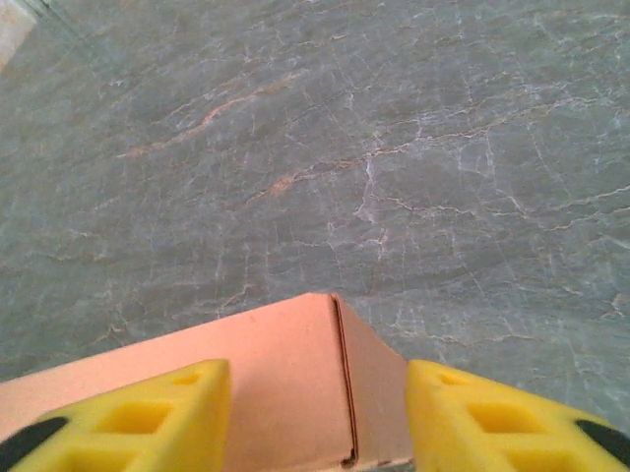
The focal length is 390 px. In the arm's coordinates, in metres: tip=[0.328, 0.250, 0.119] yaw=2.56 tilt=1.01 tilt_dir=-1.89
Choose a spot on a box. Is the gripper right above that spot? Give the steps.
Box: at (318, 383)
Going straight down, the gripper lands at: (320, 377)
Gap right in the picture ≈ -0.001 m
Gap up in the picture ≈ -0.002 m
Picture right, in the arm's axes = (cos(yaw), sin(yaw)) = (cos(2.56), sin(2.56)) = (-0.836, 0.549)
Picture up, in the arm's axes = (-sin(yaw), cos(yaw)) = (-0.549, -0.836)
Move = gap right × picture right + gap up × picture up = -0.001 × (-0.836, 0.549) + (-0.002) × (-0.549, -0.836) = (0.002, 0.001) m
Goal = tip + move = (0.328, 0.250) + (0.002, 0.001) = (0.330, 0.251) m
Distance to move = √(0.002² + 0.001²) = 0.002 m
Lined up (within 0.02 m)? 0.002 < 0.02, so yes
